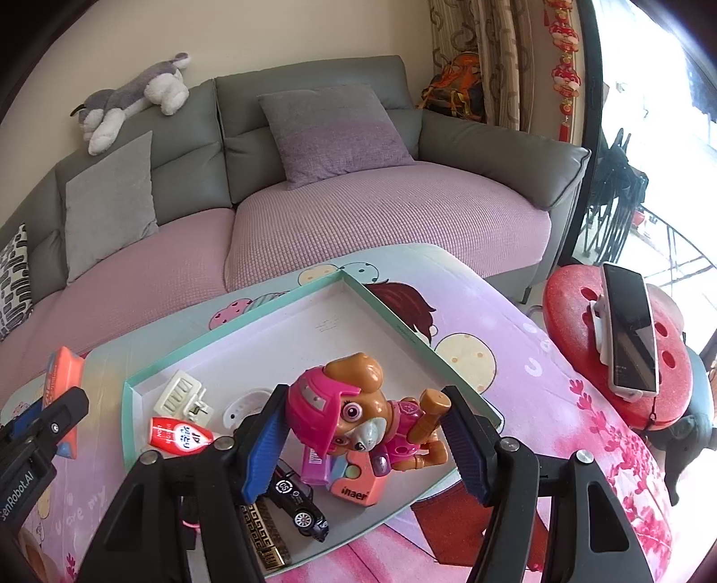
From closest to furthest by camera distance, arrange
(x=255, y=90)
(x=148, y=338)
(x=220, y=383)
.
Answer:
(x=220, y=383)
(x=148, y=338)
(x=255, y=90)

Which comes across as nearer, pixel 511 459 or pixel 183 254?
pixel 511 459

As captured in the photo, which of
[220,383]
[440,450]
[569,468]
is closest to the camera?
[569,468]

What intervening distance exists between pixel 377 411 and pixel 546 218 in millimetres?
781

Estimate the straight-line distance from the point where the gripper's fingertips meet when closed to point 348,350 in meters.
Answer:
0.136

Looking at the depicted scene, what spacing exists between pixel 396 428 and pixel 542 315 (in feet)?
1.094

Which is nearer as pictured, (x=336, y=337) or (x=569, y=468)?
(x=569, y=468)

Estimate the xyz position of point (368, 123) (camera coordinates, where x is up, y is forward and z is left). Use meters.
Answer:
(0.600, 0.707, -0.015)

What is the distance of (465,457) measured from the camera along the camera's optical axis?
0.259 ft

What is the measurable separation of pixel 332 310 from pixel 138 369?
26.9 centimetres

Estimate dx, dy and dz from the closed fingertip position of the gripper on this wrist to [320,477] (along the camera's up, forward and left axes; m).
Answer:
(-0.068, 0.028, 0.029)

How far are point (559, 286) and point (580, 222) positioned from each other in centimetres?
103.3

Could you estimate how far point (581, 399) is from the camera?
192mm

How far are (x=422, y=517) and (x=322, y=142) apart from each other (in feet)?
2.748

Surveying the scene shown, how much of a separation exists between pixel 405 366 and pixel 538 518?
0.592 ft

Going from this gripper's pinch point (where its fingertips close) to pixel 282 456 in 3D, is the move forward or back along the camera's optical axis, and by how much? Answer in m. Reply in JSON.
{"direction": "forward", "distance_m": 0.062}

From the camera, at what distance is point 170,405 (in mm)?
200

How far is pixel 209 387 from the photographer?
242mm

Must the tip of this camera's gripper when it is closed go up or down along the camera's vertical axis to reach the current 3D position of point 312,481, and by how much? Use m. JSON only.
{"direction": "down", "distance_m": 0.073}

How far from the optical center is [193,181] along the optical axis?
27.52 inches

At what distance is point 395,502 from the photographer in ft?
0.529

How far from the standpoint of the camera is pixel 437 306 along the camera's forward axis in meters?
0.295

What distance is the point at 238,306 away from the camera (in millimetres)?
333

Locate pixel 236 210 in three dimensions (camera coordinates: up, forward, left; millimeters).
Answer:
(367, 826, 437)

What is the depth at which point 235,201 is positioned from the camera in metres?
0.806

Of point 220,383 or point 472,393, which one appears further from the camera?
point 220,383

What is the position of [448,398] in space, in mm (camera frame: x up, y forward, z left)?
(-32, 101, -33)
